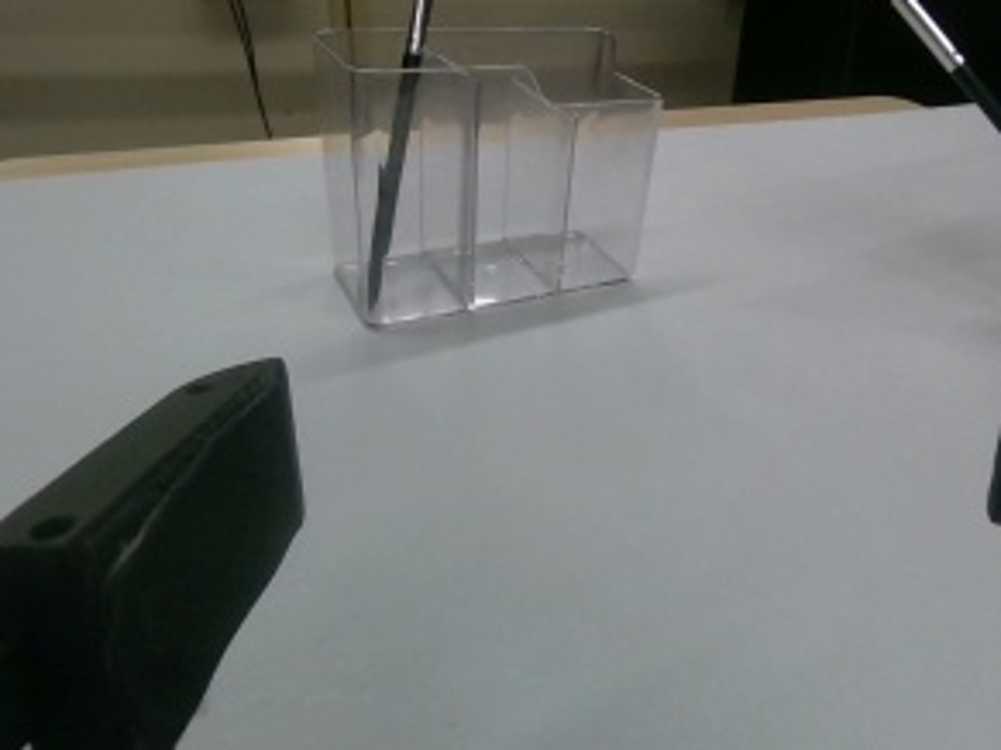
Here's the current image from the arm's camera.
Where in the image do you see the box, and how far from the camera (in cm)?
(486, 166), 27.8 cm

